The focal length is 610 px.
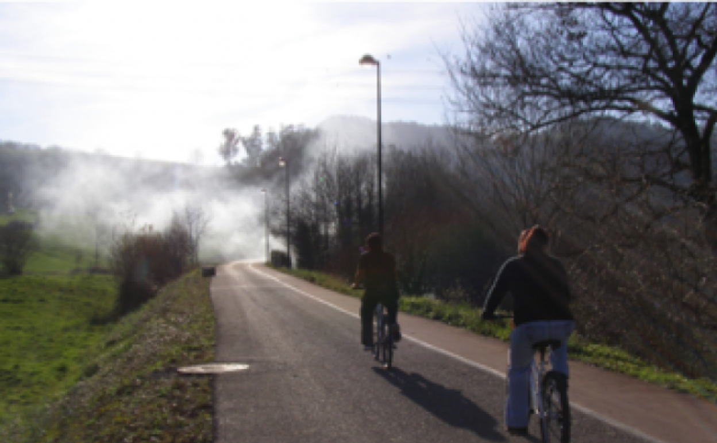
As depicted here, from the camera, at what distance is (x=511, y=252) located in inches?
833

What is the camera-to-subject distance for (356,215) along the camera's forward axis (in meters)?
45.8

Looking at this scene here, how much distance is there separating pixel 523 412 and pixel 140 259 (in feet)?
116

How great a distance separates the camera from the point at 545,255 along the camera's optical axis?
16.3 feet

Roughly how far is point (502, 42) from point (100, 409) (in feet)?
35.4

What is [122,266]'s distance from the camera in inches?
1447

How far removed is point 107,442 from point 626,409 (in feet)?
15.9

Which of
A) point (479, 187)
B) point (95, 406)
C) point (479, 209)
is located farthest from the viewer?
point (479, 209)

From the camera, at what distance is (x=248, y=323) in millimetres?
14297

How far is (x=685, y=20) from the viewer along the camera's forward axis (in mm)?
12148

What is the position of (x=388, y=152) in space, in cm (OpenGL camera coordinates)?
(243, 563, -5041)

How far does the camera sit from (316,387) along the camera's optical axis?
7.29 m

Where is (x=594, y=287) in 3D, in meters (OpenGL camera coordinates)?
(3.87, -1.09, -10.06)

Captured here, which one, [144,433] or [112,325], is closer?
[144,433]

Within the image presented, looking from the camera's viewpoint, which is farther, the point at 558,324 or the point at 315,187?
the point at 315,187

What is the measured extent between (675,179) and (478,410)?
28.9ft

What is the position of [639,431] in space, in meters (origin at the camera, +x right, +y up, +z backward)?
(2.39, -1.79, -5.24)

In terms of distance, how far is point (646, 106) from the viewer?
41.0 ft

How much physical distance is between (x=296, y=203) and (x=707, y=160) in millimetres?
41267

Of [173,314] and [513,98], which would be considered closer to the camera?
[513,98]

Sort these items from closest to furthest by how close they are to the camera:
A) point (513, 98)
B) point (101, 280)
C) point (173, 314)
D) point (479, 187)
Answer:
point (513, 98)
point (173, 314)
point (479, 187)
point (101, 280)

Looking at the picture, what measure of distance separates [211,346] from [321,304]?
329 inches

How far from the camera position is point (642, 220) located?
10070 millimetres
